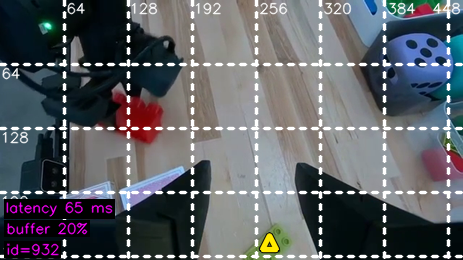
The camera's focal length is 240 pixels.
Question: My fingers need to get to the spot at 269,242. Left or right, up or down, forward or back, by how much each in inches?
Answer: 1.6 in to the right, 7.8 in down, 5.9 in forward

